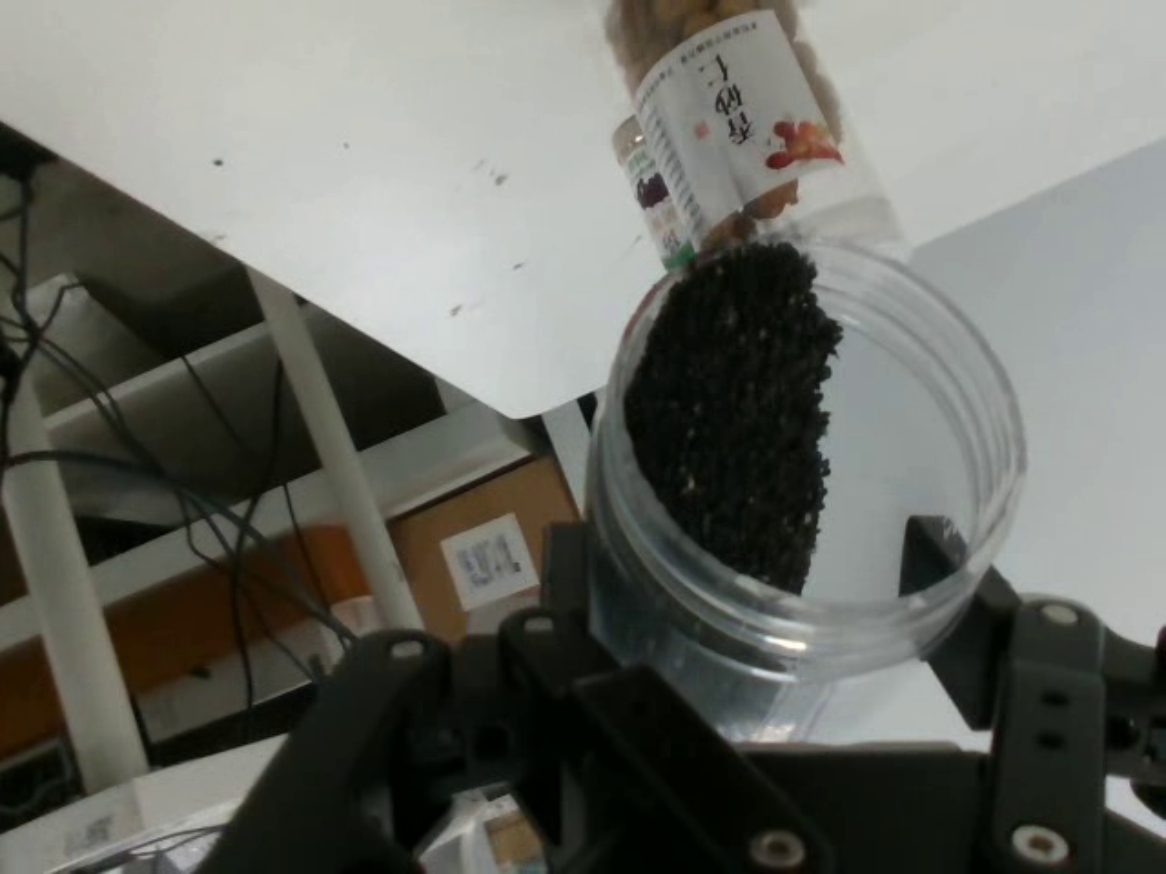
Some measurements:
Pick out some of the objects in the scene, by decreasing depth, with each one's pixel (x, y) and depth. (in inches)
1. brown cardboard box: [463, 558], 54.4 in
2. small bottle: [667, 232], 17.8 in
3. labeled plastic jar: [738, 117], 13.7 in

